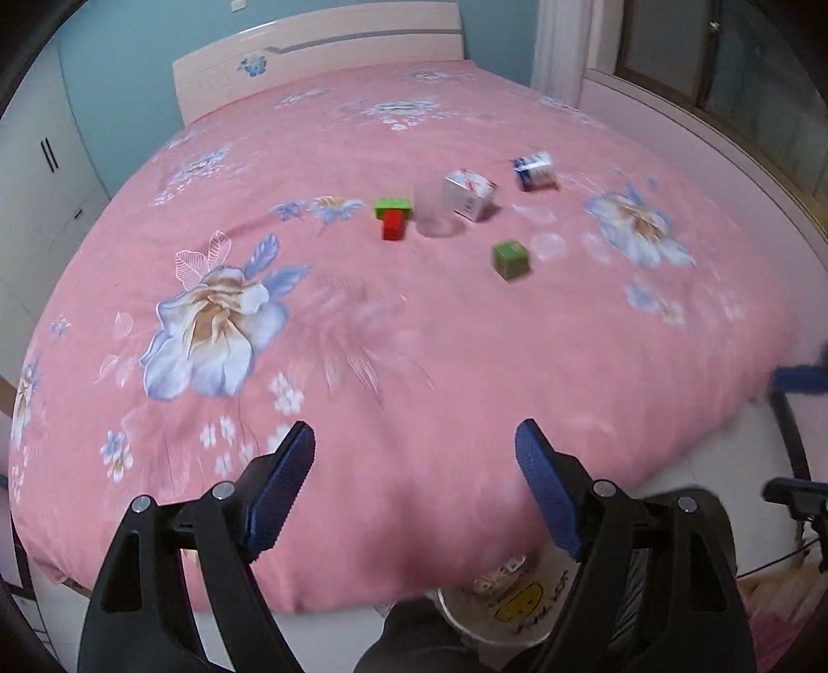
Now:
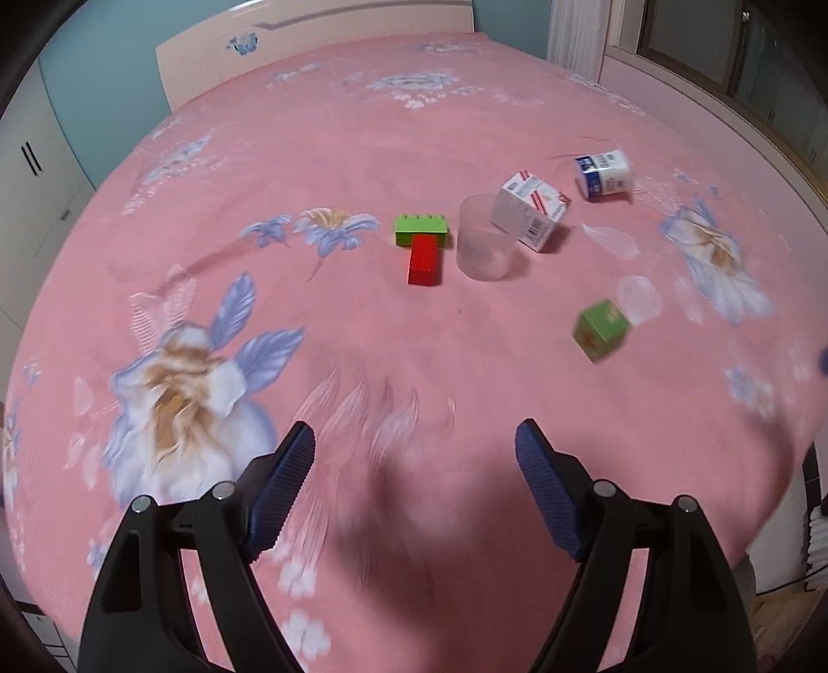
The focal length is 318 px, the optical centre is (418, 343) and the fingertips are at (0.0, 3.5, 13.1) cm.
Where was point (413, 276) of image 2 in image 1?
[386, 235]
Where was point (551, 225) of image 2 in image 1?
[480, 201]
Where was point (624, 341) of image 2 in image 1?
[532, 269]
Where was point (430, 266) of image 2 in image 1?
[396, 228]
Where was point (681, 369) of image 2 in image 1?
[581, 286]
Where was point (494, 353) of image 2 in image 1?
[435, 275]
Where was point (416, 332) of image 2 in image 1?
[385, 265]
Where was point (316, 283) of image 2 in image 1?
[321, 239]
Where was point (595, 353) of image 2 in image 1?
[505, 273]
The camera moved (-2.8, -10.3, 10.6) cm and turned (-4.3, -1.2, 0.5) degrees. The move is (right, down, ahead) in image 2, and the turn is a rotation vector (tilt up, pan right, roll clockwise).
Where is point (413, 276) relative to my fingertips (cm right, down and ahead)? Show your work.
Match in image 1: (386, 235)
Lens distortion: too large to triangulate
Depth by eye ≈ 23.7 cm
Right of the camera = (x - centre x) · depth / focal length = (413 - 418) · 23.7 / 318 = -0.4 cm
Down from the camera = (y - centre y) · depth / focal length = (276 - 343) · 23.7 / 318 = -5.0 cm
Offset = (right, down, depth) - fingertips = (-0.4, -5.0, 23.7) - (0.0, 3.5, 13.1) = (-0.4, -8.5, 10.6) cm
Between the fingers? no
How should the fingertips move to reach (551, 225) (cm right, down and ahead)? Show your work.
Match in image 1: (480, 201)
Lens distortion: too large to triangulate
Depth by eye ≈ 22.9 cm
Right of the camera ≈ 10.8 cm
Down from the camera ≈ -9.6 cm
Offset = (right, down, depth) - fingertips = (10.8, -9.6, 22.9) - (0.0, 3.5, 13.1) = (10.8, -13.1, 9.8) cm
Between the fingers? no
